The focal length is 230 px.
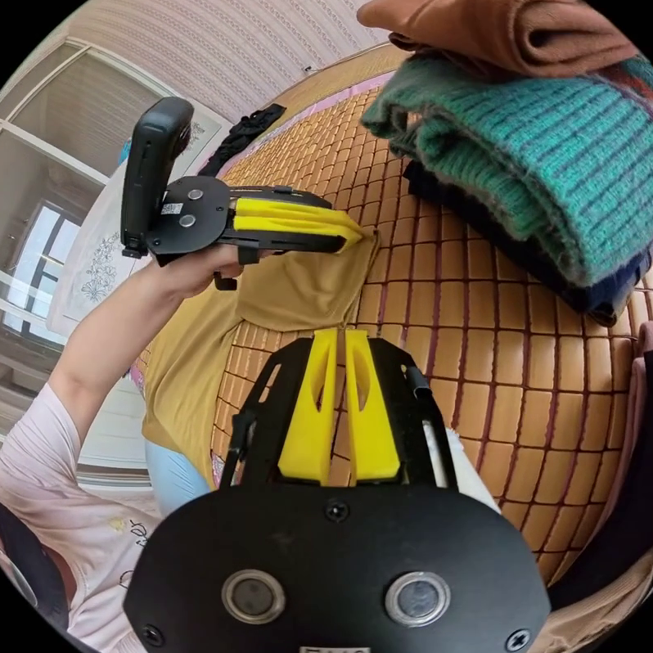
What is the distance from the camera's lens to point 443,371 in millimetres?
155

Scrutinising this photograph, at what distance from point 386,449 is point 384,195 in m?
0.276

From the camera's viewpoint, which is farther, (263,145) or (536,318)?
(263,145)

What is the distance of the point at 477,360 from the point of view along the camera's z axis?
14.3 cm

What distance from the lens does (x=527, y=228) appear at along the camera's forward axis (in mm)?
71

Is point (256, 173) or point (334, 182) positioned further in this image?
point (256, 173)

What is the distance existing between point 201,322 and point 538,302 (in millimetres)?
484

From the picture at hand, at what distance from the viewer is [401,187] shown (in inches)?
9.25

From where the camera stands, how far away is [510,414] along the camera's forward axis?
11.8 centimetres

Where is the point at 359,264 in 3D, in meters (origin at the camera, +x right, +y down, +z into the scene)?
(0.034, -0.064, 0.231)

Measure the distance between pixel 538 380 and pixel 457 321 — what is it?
77mm

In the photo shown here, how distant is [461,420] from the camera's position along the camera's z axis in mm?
137

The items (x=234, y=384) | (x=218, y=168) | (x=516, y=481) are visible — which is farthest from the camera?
(x=218, y=168)

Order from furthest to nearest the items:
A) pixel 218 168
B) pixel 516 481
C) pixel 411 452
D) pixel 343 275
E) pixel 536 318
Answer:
1. pixel 218 168
2. pixel 343 275
3. pixel 536 318
4. pixel 516 481
5. pixel 411 452

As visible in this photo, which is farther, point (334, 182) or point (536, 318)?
point (334, 182)

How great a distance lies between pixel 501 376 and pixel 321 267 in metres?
0.211

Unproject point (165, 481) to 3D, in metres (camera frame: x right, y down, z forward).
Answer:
(-0.448, 0.418, 0.453)

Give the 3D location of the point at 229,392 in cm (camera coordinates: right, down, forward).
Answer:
(-13.5, 9.0, 29.5)

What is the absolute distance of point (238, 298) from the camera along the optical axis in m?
0.347

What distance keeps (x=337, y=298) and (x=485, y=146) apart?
186 millimetres

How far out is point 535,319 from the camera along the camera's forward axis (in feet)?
0.406

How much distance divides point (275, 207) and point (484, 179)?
134mm

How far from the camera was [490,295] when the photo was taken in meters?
0.149
